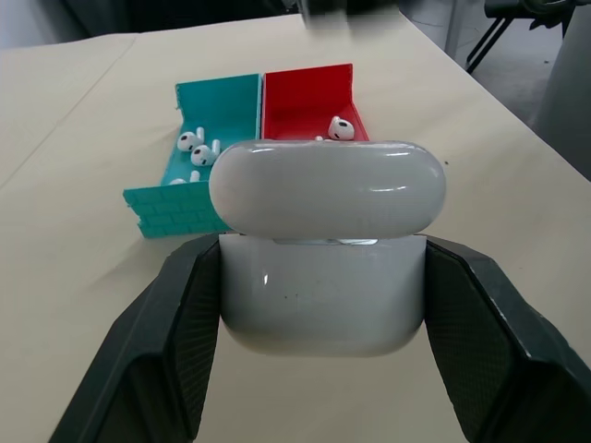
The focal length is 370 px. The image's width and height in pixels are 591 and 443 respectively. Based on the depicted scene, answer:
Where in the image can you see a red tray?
(305, 101)

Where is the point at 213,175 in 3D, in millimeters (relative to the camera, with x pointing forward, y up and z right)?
(82, 11, -18)

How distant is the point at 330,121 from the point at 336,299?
269mm

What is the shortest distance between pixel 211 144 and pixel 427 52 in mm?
302

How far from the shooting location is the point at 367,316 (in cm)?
8.0

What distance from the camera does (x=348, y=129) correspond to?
306mm

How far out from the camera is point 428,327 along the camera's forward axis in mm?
84

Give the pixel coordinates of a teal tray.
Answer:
(218,119)

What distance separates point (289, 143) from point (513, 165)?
0.242 meters

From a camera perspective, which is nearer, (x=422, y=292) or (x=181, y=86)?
(x=422, y=292)

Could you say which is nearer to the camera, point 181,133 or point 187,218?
point 187,218

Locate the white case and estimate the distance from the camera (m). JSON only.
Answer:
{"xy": [325, 250], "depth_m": 0.084}

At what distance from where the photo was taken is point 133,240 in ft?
0.769

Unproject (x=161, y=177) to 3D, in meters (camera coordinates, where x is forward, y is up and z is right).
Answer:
(0.292, 0.037, -0.107)

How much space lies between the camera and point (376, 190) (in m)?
0.078

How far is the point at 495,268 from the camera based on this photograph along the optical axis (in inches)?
2.84

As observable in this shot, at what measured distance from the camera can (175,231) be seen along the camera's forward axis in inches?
9.22

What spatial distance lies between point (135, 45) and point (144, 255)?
55.1 cm

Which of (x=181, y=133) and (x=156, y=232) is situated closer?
(x=156, y=232)

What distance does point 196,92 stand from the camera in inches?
13.64
